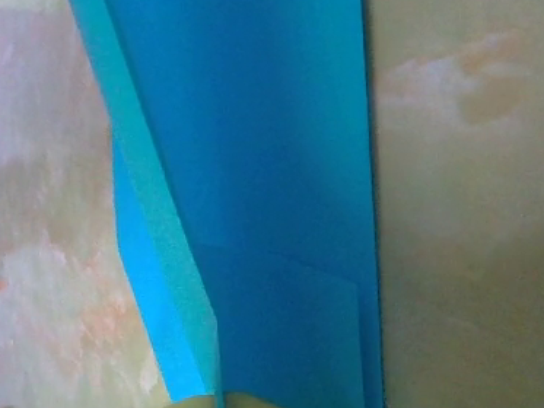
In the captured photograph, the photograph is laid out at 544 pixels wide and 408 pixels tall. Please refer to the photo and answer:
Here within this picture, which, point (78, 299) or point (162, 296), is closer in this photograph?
point (162, 296)

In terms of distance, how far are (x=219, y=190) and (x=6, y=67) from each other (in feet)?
0.716

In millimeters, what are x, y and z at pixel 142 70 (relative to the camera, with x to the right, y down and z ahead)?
(-30, -31, 131)

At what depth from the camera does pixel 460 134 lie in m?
0.069

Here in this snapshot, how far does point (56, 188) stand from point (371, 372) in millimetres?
165

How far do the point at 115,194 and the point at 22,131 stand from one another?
123 mm

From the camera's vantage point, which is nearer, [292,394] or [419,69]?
[419,69]

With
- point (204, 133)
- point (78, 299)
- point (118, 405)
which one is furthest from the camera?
point (78, 299)

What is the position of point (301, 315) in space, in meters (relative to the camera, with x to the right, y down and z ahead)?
(0.004, 0.018, 0.092)

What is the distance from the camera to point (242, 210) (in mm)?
103

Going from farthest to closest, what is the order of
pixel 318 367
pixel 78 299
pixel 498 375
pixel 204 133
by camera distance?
pixel 78 299
pixel 204 133
pixel 318 367
pixel 498 375

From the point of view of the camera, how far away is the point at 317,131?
0.086m

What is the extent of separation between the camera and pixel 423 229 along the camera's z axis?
0.243ft

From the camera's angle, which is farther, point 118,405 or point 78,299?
point 78,299

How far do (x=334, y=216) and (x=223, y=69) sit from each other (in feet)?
0.123

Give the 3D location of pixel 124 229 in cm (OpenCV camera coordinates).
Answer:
(-4.1, 0.7, 15.4)

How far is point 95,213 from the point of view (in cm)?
17.6

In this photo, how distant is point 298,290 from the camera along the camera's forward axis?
9.2 centimetres

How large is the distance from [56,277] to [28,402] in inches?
3.92

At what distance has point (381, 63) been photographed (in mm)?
78

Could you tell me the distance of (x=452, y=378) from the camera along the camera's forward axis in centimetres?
7.2

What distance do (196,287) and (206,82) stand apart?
43mm

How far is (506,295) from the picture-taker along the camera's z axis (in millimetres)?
66
